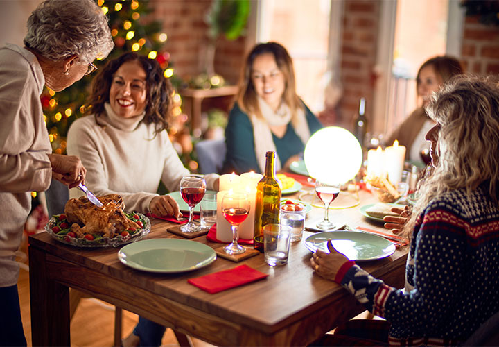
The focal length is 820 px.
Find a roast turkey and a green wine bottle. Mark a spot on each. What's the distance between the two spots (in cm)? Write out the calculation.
Roast turkey: at (98, 216), depth: about 240.3 cm
Green wine bottle: at (266, 201), depth: about 249.8 cm
Gap in the image plane: about 49.9 cm
Depth gap = 249.8 - 240.3 = 9.5 cm
Total distance = sqrt(gap in the image plane^2 + depth gap^2) = sqrt(49.9^2 + 9.5^2) = 50.8 cm
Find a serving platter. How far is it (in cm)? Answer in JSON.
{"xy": [98, 241], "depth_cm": 237.2}
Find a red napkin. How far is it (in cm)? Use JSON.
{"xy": [226, 279], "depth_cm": 222.7}
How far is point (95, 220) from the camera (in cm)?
239.7
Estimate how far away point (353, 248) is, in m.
2.483
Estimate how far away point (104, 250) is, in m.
2.396
